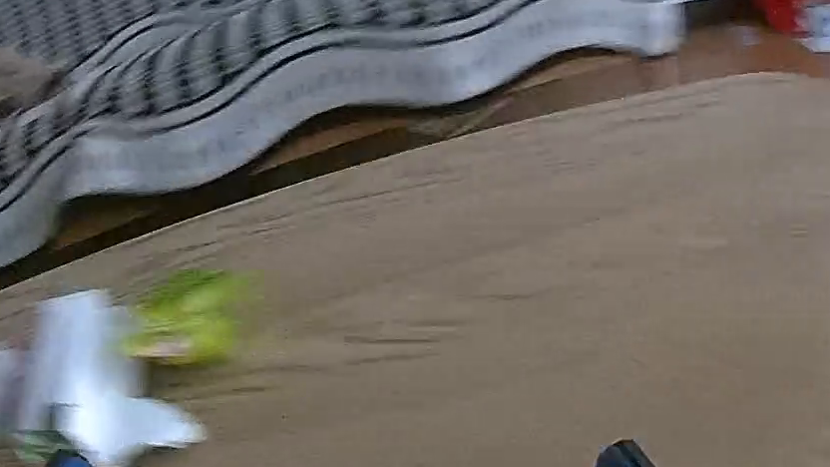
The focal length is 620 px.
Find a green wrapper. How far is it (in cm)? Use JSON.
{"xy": [196, 323], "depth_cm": 33.2}
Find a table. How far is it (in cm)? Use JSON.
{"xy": [544, 380], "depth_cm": 27.6}
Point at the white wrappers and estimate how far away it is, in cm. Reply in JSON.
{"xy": [66, 399], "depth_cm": 28.7}
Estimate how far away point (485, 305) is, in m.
0.329
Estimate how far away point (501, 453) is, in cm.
25.2
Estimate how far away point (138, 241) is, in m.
0.517
